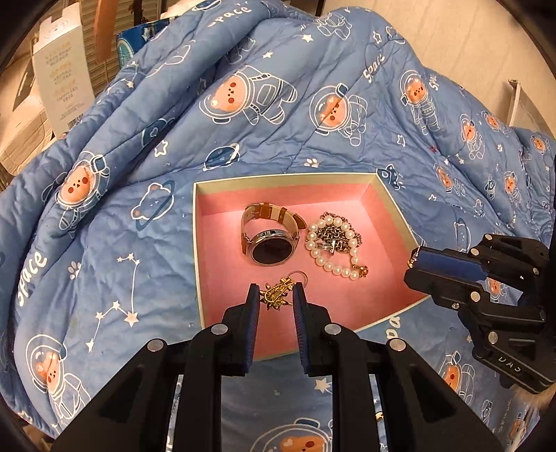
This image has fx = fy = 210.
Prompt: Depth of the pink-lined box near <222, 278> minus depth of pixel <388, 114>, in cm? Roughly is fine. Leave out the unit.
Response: -11

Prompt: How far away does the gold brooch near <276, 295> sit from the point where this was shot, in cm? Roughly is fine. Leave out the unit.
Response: 18

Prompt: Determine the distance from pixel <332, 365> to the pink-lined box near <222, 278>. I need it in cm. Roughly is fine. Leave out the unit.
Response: 14

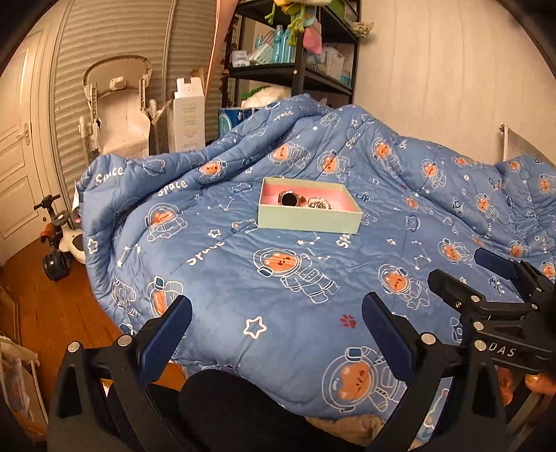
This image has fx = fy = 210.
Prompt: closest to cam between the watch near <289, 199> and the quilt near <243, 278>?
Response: quilt

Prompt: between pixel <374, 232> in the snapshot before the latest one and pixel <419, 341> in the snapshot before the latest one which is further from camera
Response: pixel <374, 232> in the snapshot before the latest one

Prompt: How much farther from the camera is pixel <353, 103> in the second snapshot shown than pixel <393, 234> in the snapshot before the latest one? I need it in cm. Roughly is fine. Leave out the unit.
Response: 109

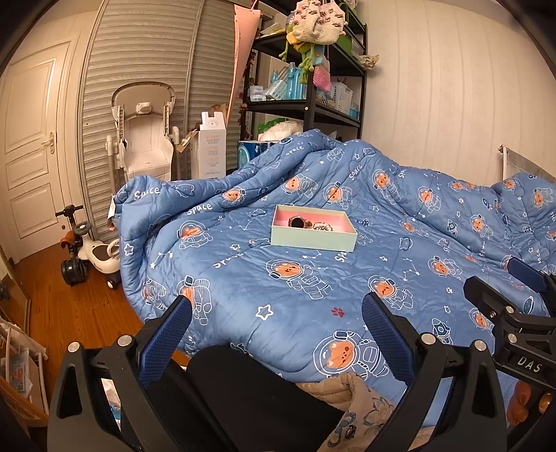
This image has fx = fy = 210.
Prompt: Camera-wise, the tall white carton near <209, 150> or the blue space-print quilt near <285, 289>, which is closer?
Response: blue space-print quilt

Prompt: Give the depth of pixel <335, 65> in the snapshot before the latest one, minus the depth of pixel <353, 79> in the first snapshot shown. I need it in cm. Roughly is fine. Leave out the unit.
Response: 74

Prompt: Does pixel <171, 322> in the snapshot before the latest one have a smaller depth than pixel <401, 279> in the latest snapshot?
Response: yes

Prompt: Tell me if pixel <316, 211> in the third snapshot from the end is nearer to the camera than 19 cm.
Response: no

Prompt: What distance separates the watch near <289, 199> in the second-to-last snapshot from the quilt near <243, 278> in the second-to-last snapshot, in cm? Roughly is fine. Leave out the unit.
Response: 24

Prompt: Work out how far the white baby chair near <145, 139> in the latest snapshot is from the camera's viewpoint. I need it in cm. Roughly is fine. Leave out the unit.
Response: 120

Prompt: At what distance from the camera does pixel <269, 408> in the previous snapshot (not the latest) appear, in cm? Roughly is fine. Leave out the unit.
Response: 18

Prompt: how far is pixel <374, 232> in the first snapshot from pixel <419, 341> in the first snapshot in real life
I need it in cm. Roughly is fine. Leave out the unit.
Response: 14

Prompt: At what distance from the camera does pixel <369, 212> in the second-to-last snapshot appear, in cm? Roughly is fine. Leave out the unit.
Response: 49

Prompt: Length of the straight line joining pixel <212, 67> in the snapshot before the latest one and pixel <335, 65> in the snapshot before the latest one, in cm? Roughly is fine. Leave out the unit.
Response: 78

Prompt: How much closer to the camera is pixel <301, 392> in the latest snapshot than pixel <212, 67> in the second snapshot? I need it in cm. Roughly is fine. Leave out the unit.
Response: 47

